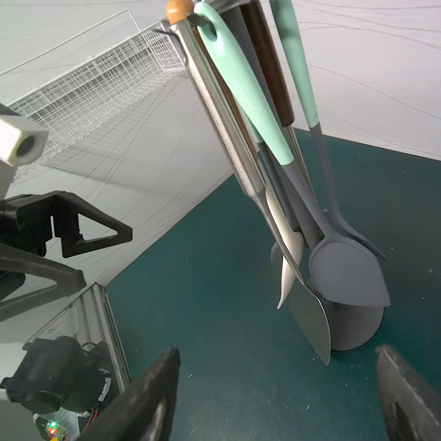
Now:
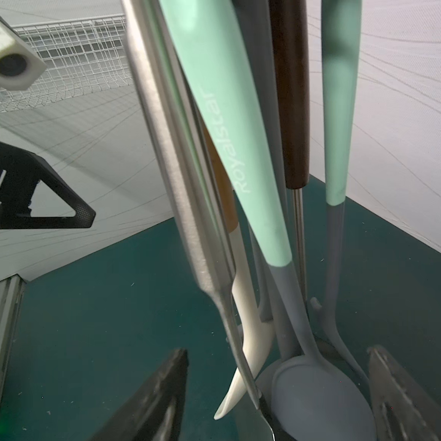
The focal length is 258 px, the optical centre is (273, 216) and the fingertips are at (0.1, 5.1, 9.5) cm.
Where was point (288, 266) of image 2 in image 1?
[292, 163]
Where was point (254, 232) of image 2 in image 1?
[270, 147]
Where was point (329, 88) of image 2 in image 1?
[289, 55]
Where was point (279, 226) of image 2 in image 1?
[282, 140]
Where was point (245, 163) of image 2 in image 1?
[257, 108]
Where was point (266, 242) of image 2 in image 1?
[276, 151]
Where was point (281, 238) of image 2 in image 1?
[283, 145]
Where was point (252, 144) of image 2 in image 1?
[258, 97]
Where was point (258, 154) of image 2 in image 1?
[261, 100]
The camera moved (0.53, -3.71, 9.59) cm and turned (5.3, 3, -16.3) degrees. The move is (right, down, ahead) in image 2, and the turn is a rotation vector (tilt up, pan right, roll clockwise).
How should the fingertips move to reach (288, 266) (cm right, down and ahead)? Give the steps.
In image 1: (292, 163)
Lens distortion: small, but non-square pixels can throw off triangulation
Estimated depth ≈ 11.2 cm
Right of the camera ≈ 0.6 cm
Down from the camera ≈ 2.0 cm
From the fingertips = (right, down, depth) - fingertips = (0.6, 2.0, 11.2) - (0.1, 5.1, 9.5) = (0.5, -3.1, 1.7) cm
Between the fingers? no
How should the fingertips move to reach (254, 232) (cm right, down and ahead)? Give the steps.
In image 1: (270, 147)
Lens distortion: small, but non-square pixels can throw off triangulation
Estimated depth ≈ 9.9 cm
Right of the camera = (x - centre x) · depth / focal length = (254 - 273) · 9.9 / 258 = -0.7 cm
Down from the camera = (y - centre y) · depth / focal length = (232 - 216) · 9.9 / 258 = 0.6 cm
From the fingertips = (right, down, depth) - fingertips = (-0.7, 0.6, 9.9) - (0.1, 5.1, 9.5) = (-0.8, -4.5, 0.4) cm
Between the fingers? no
